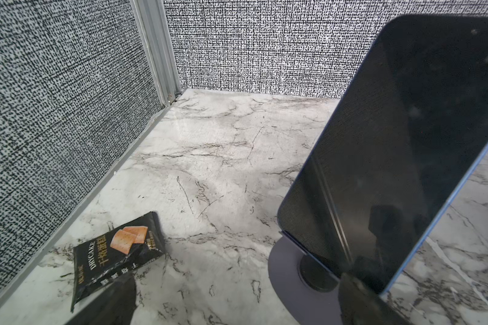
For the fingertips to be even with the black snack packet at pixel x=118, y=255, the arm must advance 0.06 meters.
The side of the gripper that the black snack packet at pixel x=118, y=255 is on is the left.
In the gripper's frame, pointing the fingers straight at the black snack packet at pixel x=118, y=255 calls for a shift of 0.10 meters to the left and 0.05 meters down.
